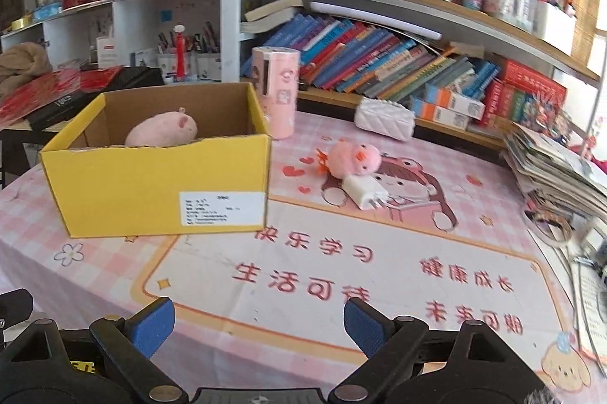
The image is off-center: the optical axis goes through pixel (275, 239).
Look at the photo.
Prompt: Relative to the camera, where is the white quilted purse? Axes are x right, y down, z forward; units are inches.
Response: [10.0, -8.5, 22.3]

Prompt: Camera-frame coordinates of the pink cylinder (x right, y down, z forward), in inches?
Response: [1.2, -8.8, 19.5]

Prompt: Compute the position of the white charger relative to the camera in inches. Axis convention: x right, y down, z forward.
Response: [5.4, -1.6, 15.1]

